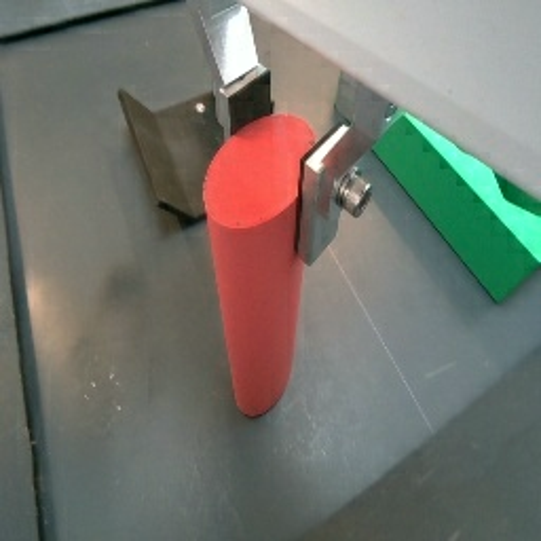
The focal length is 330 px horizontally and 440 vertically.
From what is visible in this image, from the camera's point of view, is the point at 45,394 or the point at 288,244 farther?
the point at 45,394

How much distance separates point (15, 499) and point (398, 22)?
0.846ft

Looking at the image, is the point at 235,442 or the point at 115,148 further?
the point at 115,148

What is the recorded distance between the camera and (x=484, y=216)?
26.5cm

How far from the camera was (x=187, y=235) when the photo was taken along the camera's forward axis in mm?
296

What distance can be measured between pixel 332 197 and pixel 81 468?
0.210 metres

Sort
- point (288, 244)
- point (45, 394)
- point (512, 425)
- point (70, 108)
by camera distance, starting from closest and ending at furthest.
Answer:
point (288, 244) < point (512, 425) < point (45, 394) < point (70, 108)

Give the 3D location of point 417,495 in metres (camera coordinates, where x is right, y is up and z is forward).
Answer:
(0.091, -0.101, 0.195)

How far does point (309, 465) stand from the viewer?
0.223 meters

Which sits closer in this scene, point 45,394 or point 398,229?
point 45,394

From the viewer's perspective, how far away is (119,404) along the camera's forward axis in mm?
234

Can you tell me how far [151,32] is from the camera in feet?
1.386

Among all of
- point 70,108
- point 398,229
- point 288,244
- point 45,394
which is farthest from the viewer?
point 70,108

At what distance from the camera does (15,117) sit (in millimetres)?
347

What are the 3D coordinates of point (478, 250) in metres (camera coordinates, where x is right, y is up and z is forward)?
(0.183, 0.013, 0.280)

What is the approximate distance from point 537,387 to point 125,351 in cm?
29.8

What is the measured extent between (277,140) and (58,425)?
0.692 feet

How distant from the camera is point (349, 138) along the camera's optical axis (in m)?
0.112

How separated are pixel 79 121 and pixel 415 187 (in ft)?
1.150

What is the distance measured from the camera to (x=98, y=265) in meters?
0.279

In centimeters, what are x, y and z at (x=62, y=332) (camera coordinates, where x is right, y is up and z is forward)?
(-15.6, -3.6, 25.3)

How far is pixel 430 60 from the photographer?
62 millimetres

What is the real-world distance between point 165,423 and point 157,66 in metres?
0.317
